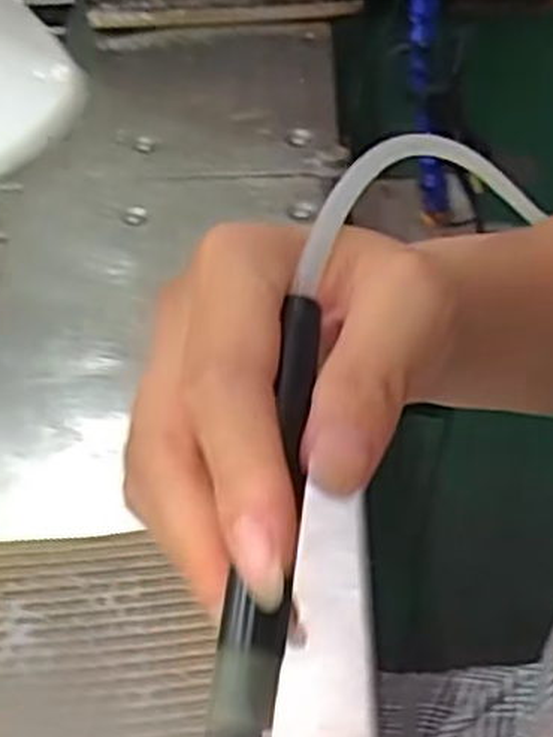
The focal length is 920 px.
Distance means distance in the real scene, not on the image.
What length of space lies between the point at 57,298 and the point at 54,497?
159 millimetres

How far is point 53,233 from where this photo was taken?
0.674m

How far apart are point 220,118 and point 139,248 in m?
0.168

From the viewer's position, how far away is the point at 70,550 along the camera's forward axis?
0.497 meters

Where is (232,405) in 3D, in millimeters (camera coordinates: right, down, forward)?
(-9, 8, 188)

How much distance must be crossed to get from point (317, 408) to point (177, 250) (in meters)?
0.485

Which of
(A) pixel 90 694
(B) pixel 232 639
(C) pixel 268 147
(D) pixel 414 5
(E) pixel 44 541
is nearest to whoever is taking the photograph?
(B) pixel 232 639

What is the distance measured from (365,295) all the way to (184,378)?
1.92 inches

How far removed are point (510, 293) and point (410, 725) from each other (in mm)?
334

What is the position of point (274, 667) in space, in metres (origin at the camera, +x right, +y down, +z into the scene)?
(0.000, 0.059, 0.176)

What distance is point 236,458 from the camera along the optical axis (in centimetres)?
18.3

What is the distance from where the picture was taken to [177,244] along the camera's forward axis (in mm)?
672

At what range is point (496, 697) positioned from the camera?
501mm

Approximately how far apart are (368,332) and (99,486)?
13.82 inches

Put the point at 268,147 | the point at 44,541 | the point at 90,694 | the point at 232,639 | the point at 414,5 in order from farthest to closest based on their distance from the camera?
the point at 268,147 → the point at 414,5 → the point at 44,541 → the point at 90,694 → the point at 232,639

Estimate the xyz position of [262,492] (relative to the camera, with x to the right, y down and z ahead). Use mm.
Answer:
(-3, 25, 180)

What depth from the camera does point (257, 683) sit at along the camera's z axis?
0.573ft

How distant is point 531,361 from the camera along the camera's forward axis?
0.334 metres

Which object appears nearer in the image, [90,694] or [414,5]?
[90,694]

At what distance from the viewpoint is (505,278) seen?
1.003ft

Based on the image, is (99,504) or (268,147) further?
(268,147)

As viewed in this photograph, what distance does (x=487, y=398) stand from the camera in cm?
33.9

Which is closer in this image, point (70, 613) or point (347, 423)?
point (347, 423)
